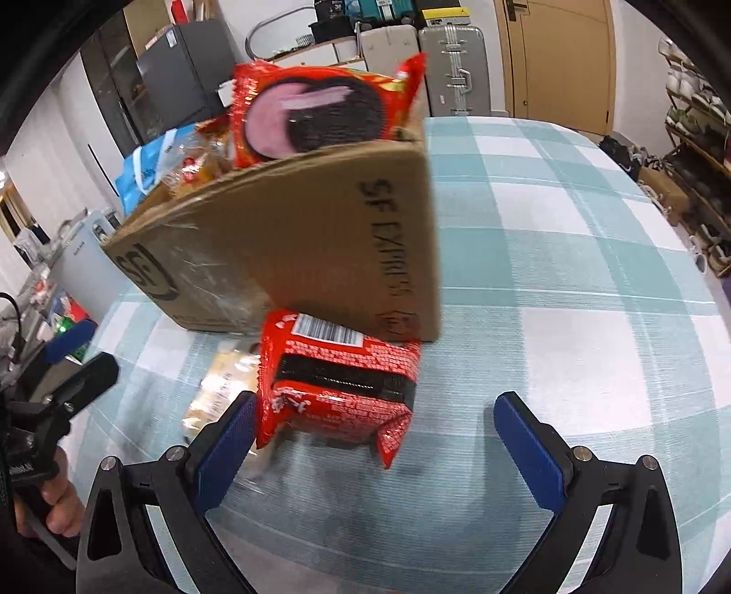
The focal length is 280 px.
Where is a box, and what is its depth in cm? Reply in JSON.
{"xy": [329, 238], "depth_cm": 9.9}
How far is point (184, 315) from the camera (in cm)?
17.9
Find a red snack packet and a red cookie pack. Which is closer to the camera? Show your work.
Red snack packet: pixel (338, 384), depth: about 10.9 cm
Red cookie pack: pixel (315, 109), depth: about 7.3 cm
Depths: 7.3 < 10.9
Answer: red cookie pack
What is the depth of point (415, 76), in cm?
7.0
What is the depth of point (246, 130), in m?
0.075
